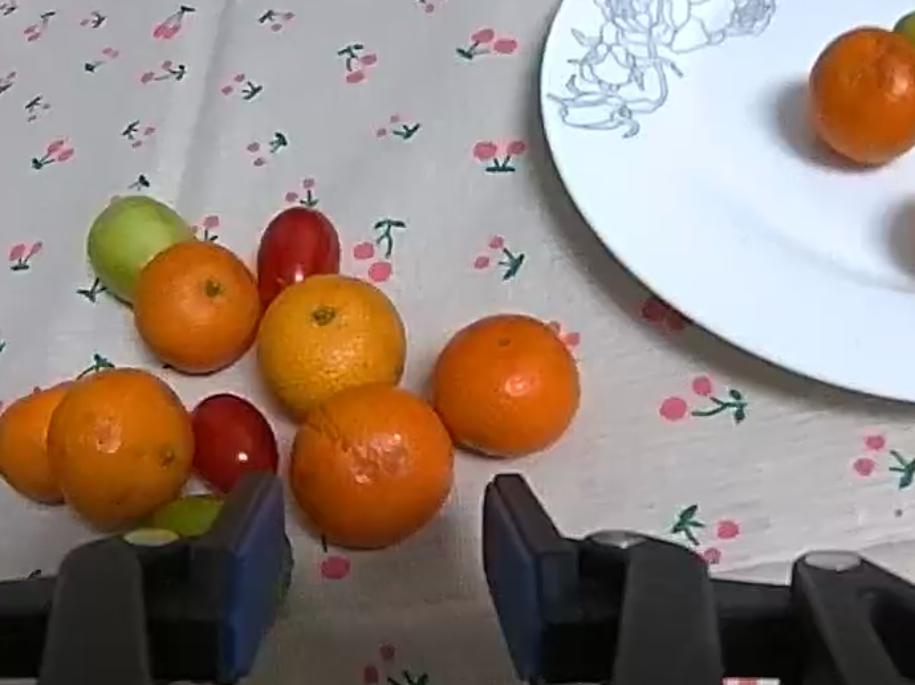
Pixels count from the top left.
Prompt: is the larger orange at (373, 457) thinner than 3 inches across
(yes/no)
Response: yes

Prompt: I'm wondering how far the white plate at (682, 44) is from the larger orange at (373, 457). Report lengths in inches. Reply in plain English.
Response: Looks like 5.8 inches.

